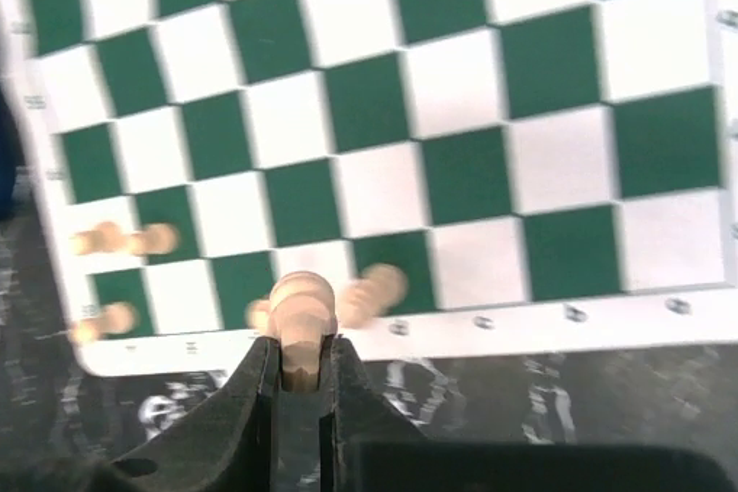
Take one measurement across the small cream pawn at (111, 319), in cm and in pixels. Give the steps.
Physical span: about 3.2 cm
Endpoints: (71, 332), (134, 313)
Span in the image = sqrt((134 - 71)^2 + (332 - 313)^2) = 66 px
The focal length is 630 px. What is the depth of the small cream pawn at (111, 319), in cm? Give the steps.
Depth = focal length * physical span / span in the image = 630 * 3.2 / 66 = 30.5 cm
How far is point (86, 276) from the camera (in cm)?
33.5
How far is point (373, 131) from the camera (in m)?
0.27
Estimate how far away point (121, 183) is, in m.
0.31
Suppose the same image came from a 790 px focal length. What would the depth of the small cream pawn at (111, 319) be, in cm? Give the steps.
Depth = focal length * physical span / span in the image = 790 * 3.2 / 66 = 38.3 cm
